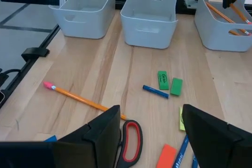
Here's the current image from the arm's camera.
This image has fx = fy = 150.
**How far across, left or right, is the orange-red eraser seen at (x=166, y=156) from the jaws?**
Right 35 millimetres

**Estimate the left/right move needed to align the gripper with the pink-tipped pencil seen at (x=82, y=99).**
Left 115 millimetres

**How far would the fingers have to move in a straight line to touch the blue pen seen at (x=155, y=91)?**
200 millimetres

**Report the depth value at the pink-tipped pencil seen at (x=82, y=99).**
289 millimetres

